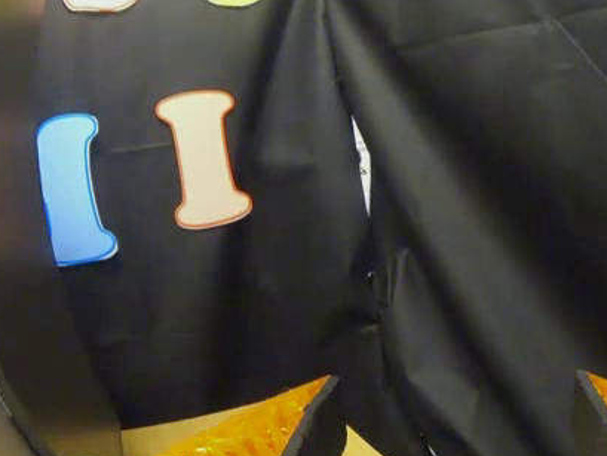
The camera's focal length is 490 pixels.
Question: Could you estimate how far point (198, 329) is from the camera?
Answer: 96.7 centimeters

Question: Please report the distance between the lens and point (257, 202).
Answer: 105.3 centimeters

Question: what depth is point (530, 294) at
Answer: 67.4 centimeters

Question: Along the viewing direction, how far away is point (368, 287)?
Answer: 107.4 centimeters

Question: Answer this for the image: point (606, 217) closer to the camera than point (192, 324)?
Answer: Yes

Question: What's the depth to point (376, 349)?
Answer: 106.1 centimeters

